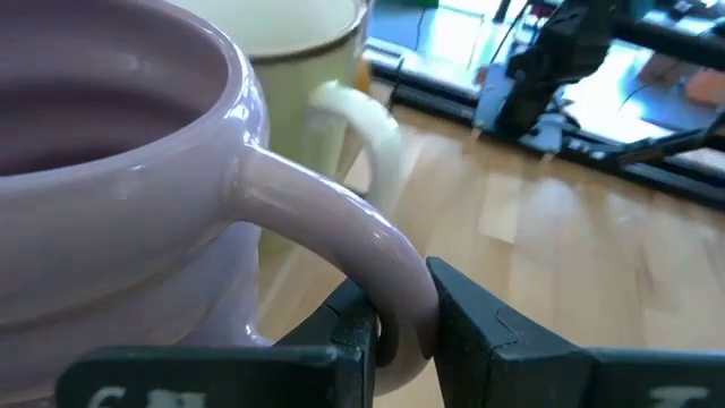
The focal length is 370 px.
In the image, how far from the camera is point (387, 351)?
0.271 ft

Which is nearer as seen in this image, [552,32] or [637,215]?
[552,32]

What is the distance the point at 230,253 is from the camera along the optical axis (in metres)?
0.085

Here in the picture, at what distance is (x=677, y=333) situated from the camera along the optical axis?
0.377 metres

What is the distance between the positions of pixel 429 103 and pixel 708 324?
433 millimetres

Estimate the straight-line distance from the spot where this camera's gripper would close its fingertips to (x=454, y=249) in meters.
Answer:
0.316

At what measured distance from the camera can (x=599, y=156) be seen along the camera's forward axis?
0.525m

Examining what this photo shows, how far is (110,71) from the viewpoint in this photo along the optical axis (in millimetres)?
108

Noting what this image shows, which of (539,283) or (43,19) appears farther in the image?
(539,283)

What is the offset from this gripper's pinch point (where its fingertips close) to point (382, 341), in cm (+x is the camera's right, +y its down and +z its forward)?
(-0.6, 1.1, -2.7)

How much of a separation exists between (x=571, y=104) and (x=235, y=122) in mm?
662

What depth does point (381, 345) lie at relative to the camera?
0.083 metres

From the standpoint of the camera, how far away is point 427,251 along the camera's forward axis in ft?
1.335

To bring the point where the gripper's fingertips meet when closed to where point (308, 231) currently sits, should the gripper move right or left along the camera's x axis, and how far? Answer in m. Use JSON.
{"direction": "left", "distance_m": 0.021}

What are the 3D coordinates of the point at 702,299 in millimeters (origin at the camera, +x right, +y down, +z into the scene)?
(381, 104, 410)

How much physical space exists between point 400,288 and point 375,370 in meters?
0.023

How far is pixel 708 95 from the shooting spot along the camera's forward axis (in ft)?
8.082

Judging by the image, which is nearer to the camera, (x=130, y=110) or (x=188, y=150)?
(x=188, y=150)

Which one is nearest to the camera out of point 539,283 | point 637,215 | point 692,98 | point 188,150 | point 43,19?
point 188,150

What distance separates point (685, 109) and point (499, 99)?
256.6 cm

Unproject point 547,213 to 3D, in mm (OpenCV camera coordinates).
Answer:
(233, 8, 468)

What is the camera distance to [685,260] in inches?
17.55

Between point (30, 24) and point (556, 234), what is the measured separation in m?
0.482

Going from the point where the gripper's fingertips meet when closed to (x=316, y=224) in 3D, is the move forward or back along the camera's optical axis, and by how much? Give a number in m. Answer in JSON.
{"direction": "back", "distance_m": 0.042}

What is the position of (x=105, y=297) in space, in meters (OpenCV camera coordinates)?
(-0.044, 0.015, 0.062)

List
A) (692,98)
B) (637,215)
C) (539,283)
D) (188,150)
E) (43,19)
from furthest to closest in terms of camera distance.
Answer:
(692,98)
(637,215)
(539,283)
(43,19)
(188,150)
